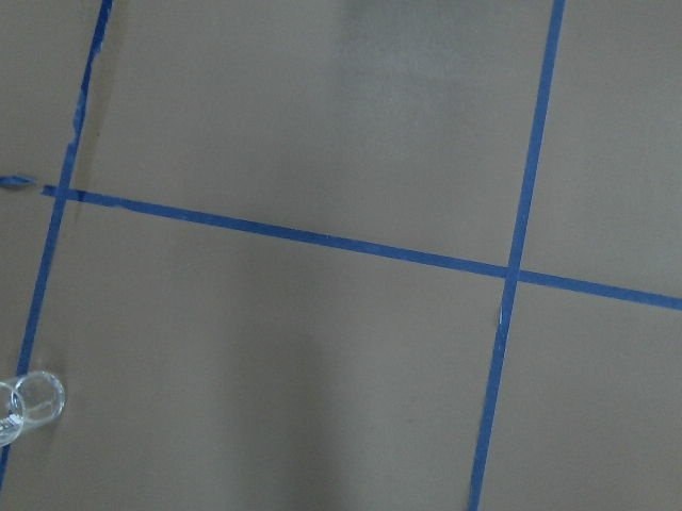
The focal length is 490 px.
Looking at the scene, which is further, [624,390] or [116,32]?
[116,32]

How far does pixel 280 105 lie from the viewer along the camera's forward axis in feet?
1.44

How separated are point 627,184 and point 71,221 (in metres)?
0.49

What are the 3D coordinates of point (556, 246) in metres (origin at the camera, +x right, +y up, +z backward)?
(0.185, 0.006, -0.424)

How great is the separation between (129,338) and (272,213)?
0.543ft

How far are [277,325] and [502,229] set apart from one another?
0.695ft

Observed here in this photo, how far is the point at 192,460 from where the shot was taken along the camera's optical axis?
0.42 m

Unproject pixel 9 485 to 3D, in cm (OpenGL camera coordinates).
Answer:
(-29.1, -20.3, -42.7)

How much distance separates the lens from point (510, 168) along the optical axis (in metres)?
0.43

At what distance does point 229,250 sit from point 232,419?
0.480 feet

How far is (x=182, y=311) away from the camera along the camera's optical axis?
0.43m

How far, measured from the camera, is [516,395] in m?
0.42

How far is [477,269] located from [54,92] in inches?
16.13

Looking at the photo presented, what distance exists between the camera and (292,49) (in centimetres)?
44.0

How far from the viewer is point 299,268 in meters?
0.43

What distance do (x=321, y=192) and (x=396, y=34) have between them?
0.16 m

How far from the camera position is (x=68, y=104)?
44.3 centimetres

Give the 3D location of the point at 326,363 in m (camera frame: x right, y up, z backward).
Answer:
(-0.014, -0.095, -0.425)

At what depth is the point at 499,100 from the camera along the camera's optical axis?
432 mm
